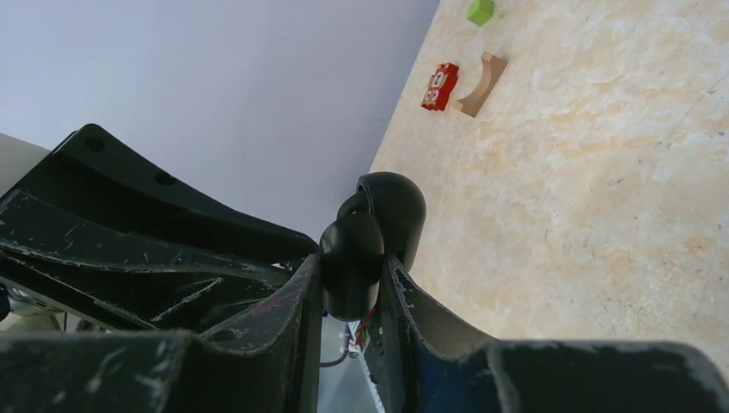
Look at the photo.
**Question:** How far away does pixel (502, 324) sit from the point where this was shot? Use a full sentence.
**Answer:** Measured from the camera, pixel (502, 324) is 0.343 metres away.

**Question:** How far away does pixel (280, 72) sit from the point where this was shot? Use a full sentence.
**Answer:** Measured from the camera, pixel (280, 72) is 0.724 metres away.

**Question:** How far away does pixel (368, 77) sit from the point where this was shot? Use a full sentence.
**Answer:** Measured from the camera, pixel (368, 77) is 0.770 metres away.

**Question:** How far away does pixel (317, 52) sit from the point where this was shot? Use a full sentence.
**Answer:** Measured from the camera, pixel (317, 52) is 0.728 metres away.

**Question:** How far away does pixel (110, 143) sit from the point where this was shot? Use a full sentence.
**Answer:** Measured from the camera, pixel (110, 143) is 0.173 metres away.

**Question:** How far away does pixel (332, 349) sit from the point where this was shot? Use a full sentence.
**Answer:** Measured from the camera, pixel (332, 349) is 0.670 metres away.

